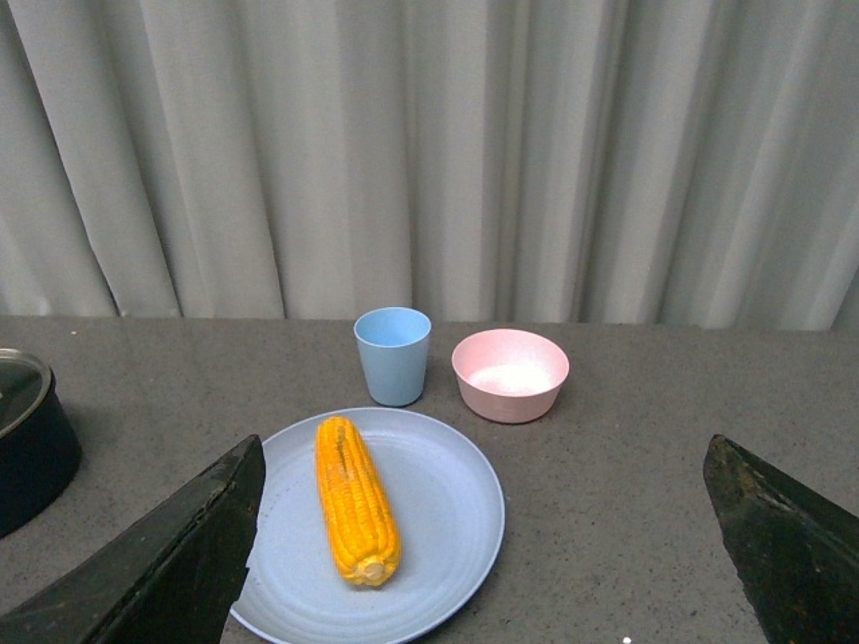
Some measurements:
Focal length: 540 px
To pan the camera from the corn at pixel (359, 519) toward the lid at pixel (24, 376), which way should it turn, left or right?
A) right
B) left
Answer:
B
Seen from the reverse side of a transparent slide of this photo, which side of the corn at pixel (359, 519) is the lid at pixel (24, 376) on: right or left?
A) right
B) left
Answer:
A
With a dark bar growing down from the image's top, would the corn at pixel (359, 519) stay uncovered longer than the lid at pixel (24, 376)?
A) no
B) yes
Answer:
B
